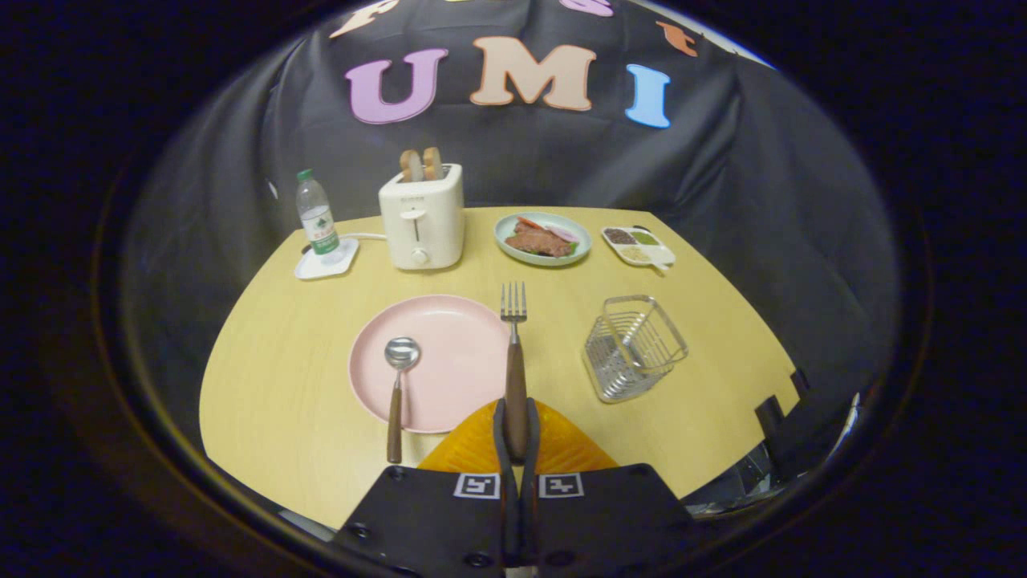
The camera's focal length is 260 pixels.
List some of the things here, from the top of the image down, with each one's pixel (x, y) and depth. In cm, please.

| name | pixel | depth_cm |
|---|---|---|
| clear plastic bottle | [314, 210] | 34.6 |
| white toaster | [424, 221] | 37.8 |
| cooked meat | [529, 238] | 50.0 |
| white divided sauce dish | [627, 242] | 57.0 |
| small white tray | [310, 266] | 43.0 |
| spoon with wooden handle | [402, 353] | 30.0 |
| pink plate | [460, 368] | 30.8 |

